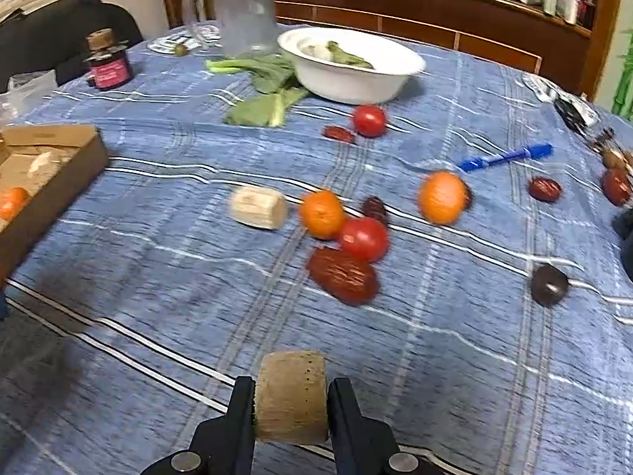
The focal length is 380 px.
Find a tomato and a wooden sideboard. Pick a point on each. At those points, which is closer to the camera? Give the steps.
Tomato: pixel (364, 236), depth ~ 21.7 cm
Wooden sideboard: pixel (417, 8), depth ~ 68.7 cm
Comparison: 21.7 < 68.7
Answer: tomato
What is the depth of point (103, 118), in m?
0.38
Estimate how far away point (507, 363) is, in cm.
18.5
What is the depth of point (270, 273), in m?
0.23
